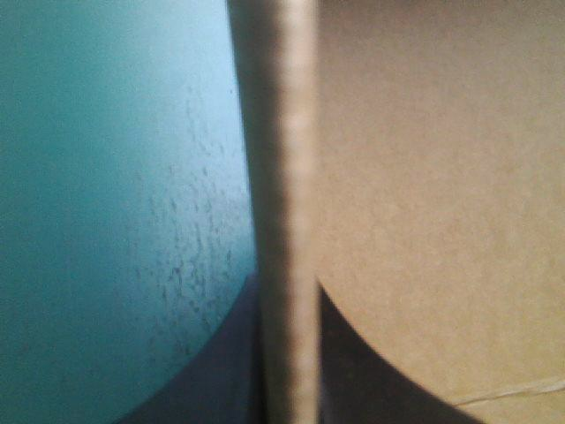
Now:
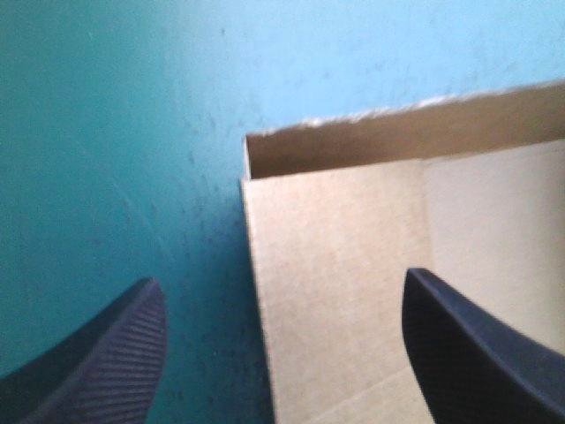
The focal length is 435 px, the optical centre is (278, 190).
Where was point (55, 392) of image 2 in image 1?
on the gripper
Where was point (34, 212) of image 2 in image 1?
[76, 201]
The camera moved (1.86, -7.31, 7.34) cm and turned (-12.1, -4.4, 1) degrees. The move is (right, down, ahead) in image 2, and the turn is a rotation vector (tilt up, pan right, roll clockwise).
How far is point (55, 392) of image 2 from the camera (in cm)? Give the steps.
In image 1: it moves with the camera, so can't triangulate
Estimated depth ≈ 6.8 cm
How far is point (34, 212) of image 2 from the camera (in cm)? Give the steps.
In image 1: (76, 201)
Lens distortion: small
Without the rotation = (76, 201) rotated by (12.1, 4.4, -1) degrees = (112, 113)
Parallax in y = 113 - 212 = -99 px
Pixels from centre = 113 - 190 = -77 px
Depth = (focal length · move down - pixels from centre · move ahead) / parallax = (435 · (-7.31) - (-77) · 7.34) / (-99) = (-3179.85 - (-565.18)) / (-99) = -2614.67 / (-99) = 26.4 cm
